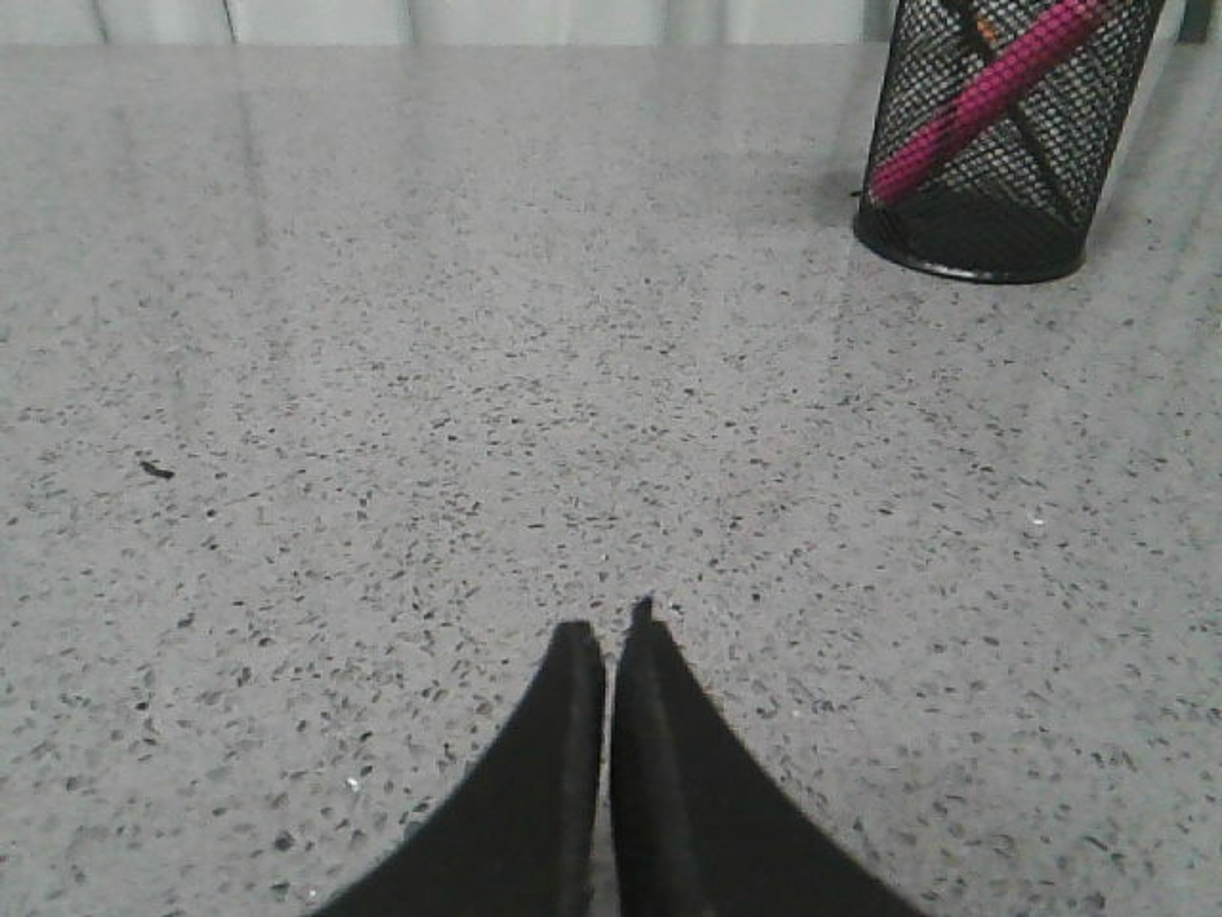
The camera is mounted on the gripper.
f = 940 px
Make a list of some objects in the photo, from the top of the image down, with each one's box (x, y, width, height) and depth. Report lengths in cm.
- black mesh pen holder: [855, 0, 308, 283]; 29.3 cm
- pink marker: [869, 0, 246, 206]; 27.1 cm

